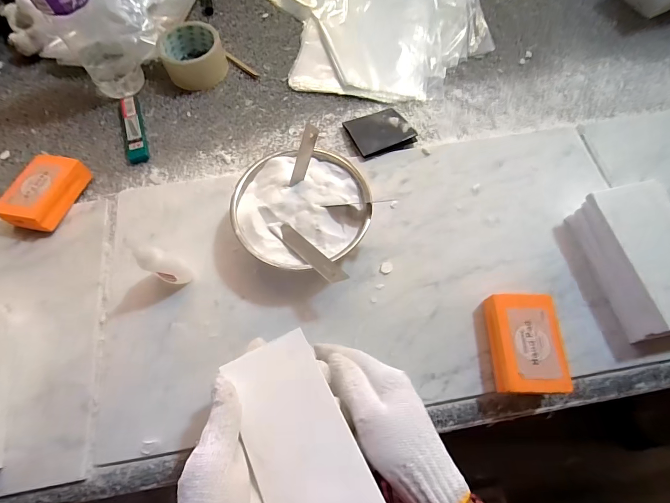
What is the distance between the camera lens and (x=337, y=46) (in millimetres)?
547

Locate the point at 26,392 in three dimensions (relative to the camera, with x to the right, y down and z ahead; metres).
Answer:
(-0.310, 0.141, 0.346)

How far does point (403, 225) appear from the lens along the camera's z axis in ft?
1.36

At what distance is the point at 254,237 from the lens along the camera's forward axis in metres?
0.36

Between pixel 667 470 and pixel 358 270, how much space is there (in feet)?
4.34

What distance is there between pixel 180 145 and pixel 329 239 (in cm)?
27.6

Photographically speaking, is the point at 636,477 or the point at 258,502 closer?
the point at 258,502

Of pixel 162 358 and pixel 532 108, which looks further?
pixel 532 108

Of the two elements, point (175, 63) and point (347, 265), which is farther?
point (175, 63)

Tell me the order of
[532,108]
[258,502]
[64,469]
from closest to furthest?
[258,502], [64,469], [532,108]

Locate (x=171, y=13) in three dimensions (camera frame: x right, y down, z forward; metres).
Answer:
(-0.276, -0.400, 0.581)

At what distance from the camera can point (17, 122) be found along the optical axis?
49.7 centimetres

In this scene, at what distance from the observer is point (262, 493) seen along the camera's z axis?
0.802 feet

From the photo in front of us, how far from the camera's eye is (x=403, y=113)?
0.49 meters

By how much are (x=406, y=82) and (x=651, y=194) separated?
33.7 cm

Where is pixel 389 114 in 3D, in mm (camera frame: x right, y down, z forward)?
(77, -193, 486)

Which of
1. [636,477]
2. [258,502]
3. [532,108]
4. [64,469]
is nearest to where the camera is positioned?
[258,502]

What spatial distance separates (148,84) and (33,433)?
0.47 meters

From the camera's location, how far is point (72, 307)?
1.245 feet

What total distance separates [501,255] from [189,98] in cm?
48.6

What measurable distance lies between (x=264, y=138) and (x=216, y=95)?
0.11 metres

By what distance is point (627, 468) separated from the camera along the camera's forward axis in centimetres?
113.8

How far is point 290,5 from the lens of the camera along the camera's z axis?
0.59 m
